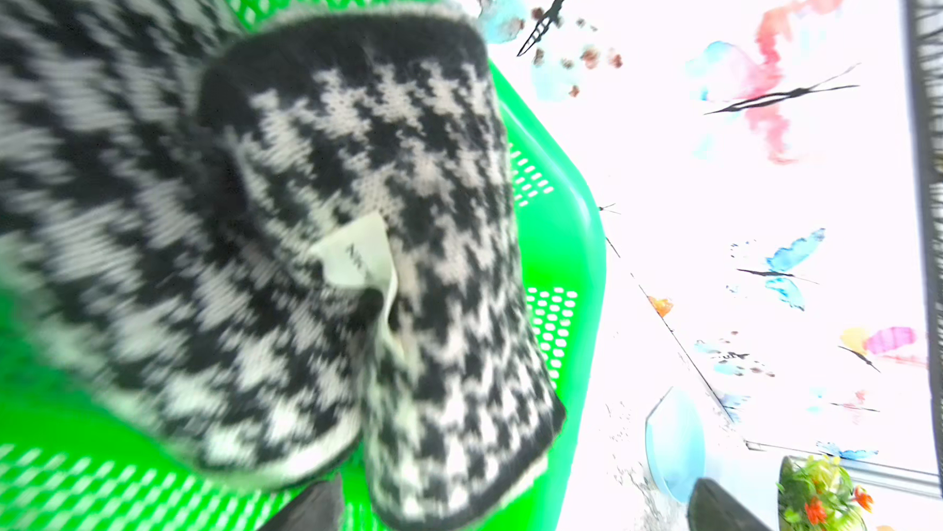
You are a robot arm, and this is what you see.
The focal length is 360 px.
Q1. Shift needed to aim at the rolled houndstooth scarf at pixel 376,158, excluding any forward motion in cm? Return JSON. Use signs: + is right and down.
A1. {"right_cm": -4.2, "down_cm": -7.1}

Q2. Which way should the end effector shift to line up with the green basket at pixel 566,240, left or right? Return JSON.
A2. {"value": "right"}

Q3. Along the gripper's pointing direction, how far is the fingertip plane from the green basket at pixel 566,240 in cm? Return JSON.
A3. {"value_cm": 19.3}

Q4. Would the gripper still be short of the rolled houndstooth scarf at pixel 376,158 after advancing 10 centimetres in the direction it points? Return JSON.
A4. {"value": false}

